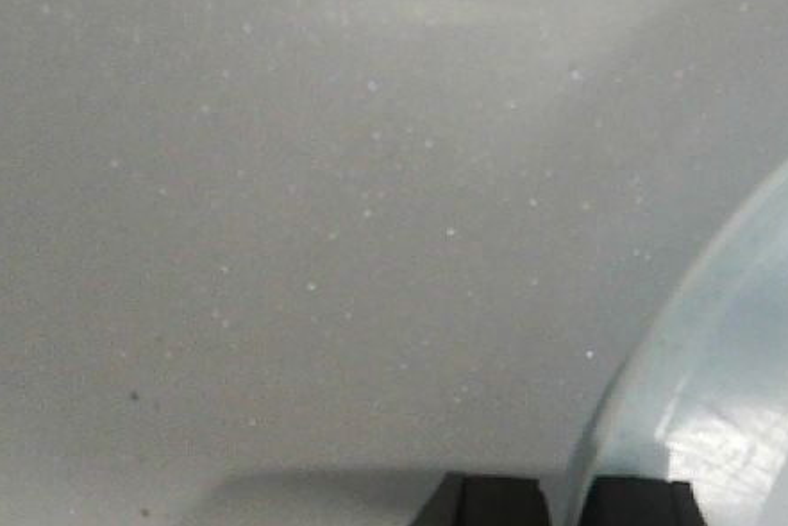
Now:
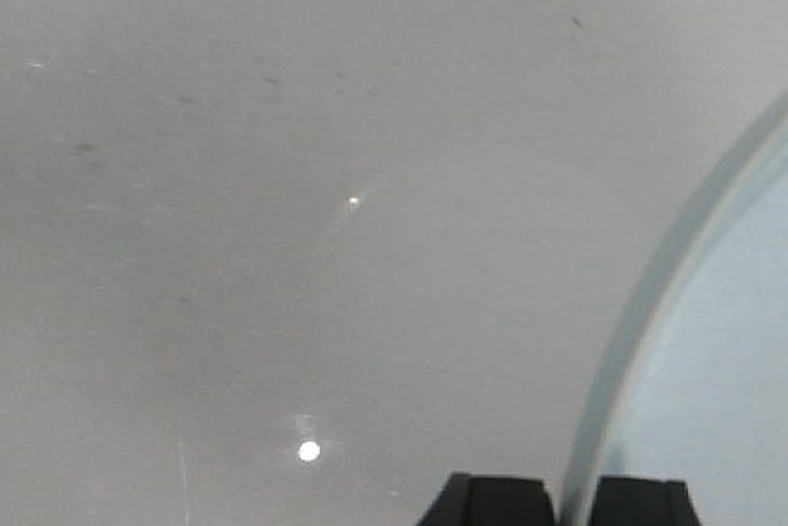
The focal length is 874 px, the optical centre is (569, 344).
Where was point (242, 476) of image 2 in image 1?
out of view
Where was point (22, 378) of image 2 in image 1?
out of view
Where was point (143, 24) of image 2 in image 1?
out of view
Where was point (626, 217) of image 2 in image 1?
out of view
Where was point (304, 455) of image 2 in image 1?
out of view
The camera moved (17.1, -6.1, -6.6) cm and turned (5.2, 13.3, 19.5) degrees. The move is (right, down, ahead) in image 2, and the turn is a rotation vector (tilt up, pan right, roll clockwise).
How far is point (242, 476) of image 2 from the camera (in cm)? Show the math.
Match in image 1: out of view, so can't triangulate
Depth ≈ 23.1 cm
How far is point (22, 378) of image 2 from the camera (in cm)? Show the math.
Match in image 1: out of view, so can't triangulate
Depth ≈ 20.8 cm
